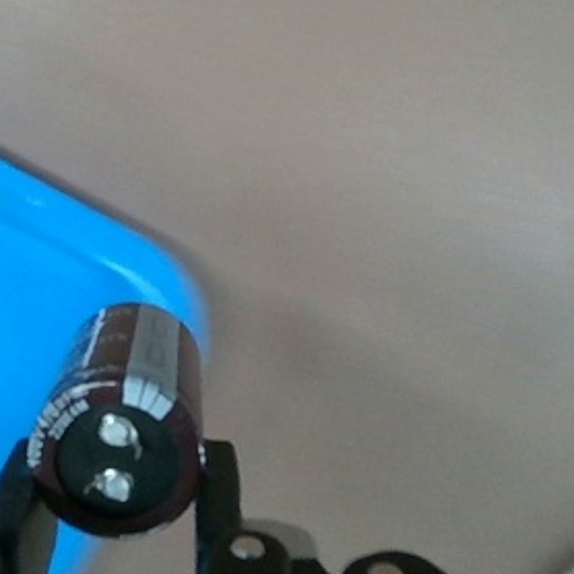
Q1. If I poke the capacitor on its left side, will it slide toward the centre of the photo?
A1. Yes

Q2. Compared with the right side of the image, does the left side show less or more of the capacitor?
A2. More

